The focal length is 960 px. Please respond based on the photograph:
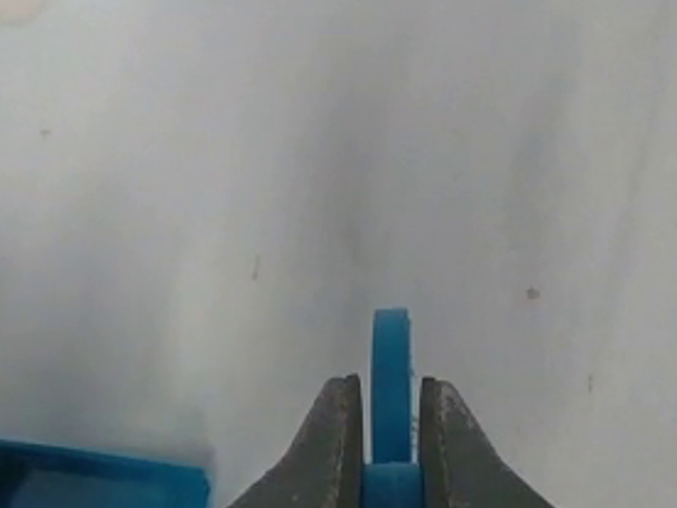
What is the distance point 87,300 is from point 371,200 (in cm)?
12.2

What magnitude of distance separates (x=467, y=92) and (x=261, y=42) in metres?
0.09

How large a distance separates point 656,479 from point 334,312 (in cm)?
12.6

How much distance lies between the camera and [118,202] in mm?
394

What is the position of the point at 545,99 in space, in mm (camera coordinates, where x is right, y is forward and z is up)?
(75, 347, 56)

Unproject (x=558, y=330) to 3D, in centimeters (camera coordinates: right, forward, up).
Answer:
(7.5, 32.4, -2.6)

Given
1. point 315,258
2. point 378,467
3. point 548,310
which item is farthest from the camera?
point 315,258

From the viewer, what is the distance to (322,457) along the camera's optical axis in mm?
110

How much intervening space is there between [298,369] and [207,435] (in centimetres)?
4.2

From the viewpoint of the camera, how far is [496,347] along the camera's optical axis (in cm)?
32.9

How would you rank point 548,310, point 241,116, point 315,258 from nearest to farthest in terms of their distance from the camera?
point 548,310 → point 315,258 → point 241,116

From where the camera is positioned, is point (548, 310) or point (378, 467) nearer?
point (378, 467)

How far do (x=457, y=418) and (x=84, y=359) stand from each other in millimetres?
282

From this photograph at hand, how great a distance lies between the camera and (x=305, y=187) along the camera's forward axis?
0.37 m

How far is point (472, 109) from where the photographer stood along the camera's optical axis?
35.5 cm

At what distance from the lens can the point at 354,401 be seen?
134 millimetres

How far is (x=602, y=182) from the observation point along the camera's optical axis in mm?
332

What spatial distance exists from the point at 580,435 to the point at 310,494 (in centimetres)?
23.2

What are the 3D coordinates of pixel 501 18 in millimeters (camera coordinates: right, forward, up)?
(62, 361, 88)

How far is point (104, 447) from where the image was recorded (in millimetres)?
368

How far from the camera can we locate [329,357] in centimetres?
34.8

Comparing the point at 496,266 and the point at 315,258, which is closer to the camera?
the point at 496,266

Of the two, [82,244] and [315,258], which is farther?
[82,244]
